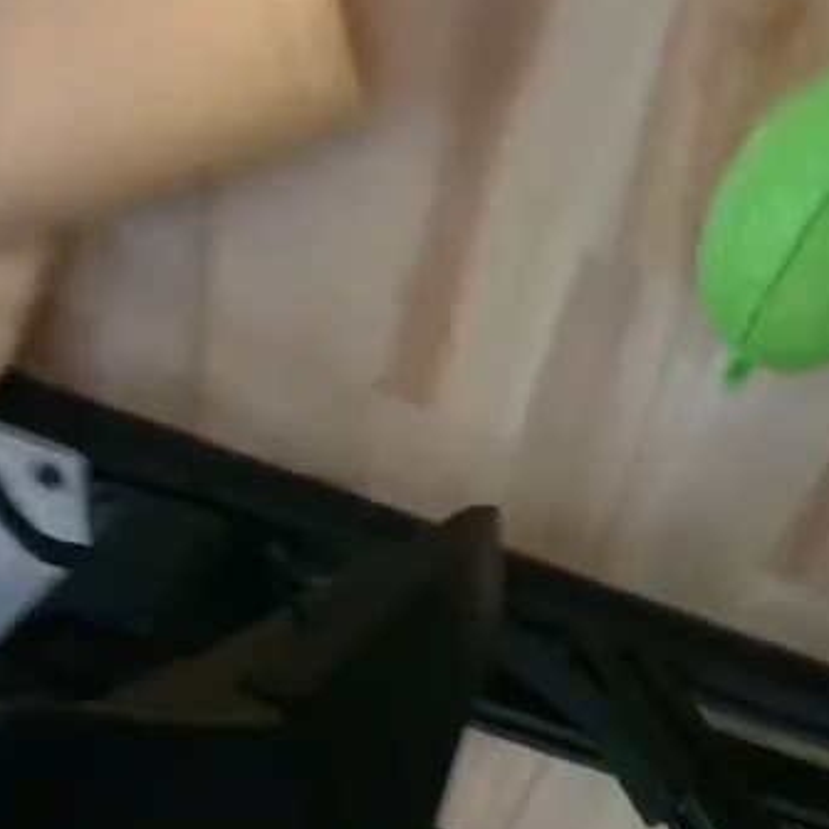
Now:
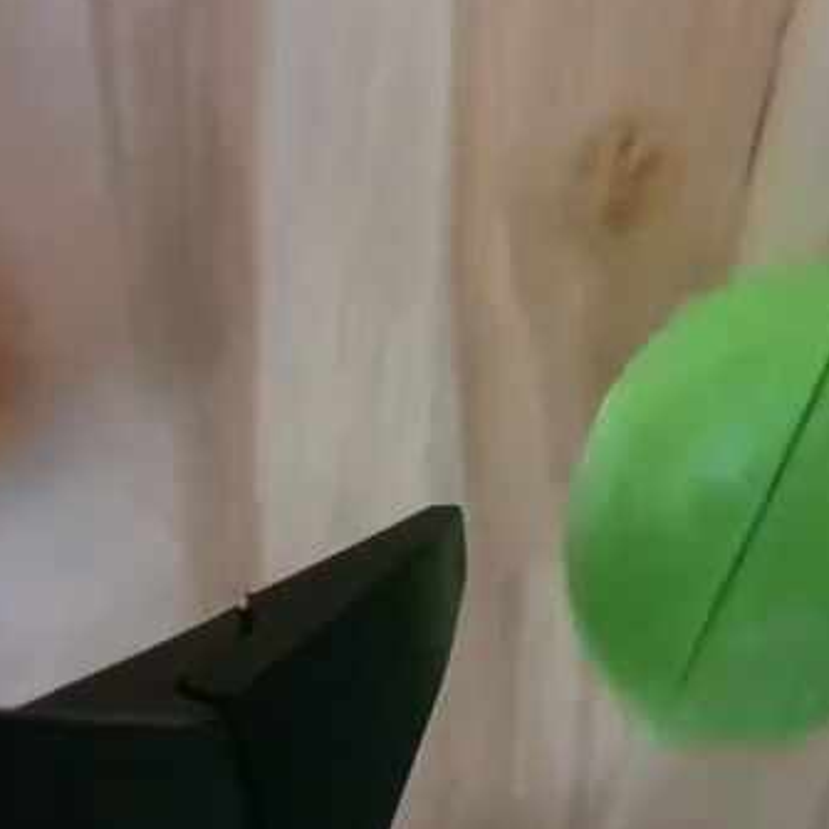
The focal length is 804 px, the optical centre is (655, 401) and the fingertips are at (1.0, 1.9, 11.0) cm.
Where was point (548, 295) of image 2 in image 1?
[717, 79]
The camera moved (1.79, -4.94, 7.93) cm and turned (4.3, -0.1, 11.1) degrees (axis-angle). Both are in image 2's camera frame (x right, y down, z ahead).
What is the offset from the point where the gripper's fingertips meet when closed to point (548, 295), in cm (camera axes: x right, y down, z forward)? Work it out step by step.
Match in image 1: (717, 79)
Lens distortion: small
Corrected for the turn = (717, 79) rotated by (-4.3, 0.1, -11.1) degrees = (661, 141)
Parallax in y = 141 - 295 = -154 px
Pixels from centre = 141 - 401 = -260 px
Depth = (focal length * move down - pixels from centre * move ahead) / parallax = (804 * (-4.94) - (-260) * 7.93) / (-154) = (-3971.76 - (-2061.8)) / (-154) = -1909.96 / (-154) = 12.4 cm
Right of the camera = (x - centre x) * depth / focal length = (548 - 655) * 12.4 / 804 = -1.7 cm
Down from the camera = (y - centre y) * depth / focal length = (295 - 401) * 12.4 / 804 = -1.6 cm
Offset = (right, down, depth) - fingertips = (-1.7, -1.6, 12.4) - (1.0, 1.9, 11.0) = (-2.7, -3.5, 1.4) cm
Between the fingers? no
